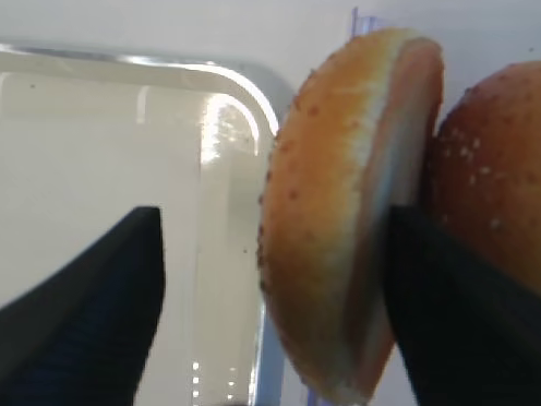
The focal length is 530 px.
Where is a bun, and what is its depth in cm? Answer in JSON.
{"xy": [346, 158], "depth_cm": 10.2}
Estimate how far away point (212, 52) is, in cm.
20.9
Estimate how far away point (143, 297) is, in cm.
10.6
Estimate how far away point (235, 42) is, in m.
0.21
